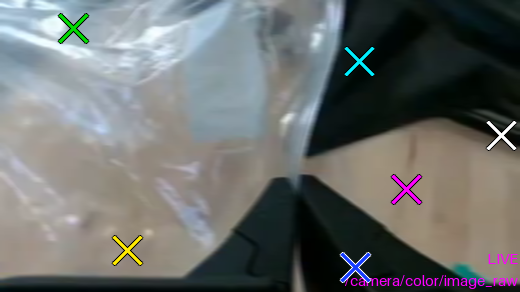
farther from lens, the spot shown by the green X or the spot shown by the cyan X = the spot shown by the green X
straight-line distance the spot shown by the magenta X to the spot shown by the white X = 20.2 centimeters
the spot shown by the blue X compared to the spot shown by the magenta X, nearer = the spot shown by the blue X
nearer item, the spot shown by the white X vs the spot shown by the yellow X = the spot shown by the yellow X
